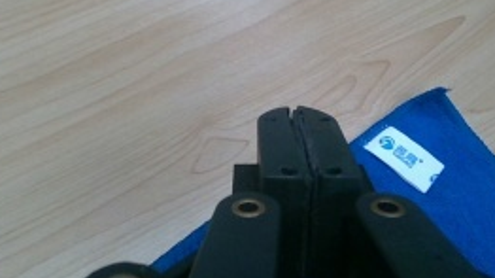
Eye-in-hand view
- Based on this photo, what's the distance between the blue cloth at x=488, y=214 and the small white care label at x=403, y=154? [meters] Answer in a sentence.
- Measured in 3D, the distance from the blue cloth at x=488, y=214 to the small white care label at x=403, y=154 is 0.047 m.
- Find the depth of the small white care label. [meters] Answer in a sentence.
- The depth of the small white care label is 0.205 m.
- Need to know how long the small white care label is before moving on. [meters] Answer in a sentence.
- The physical length of the small white care label comes to roughly 0.033 m.
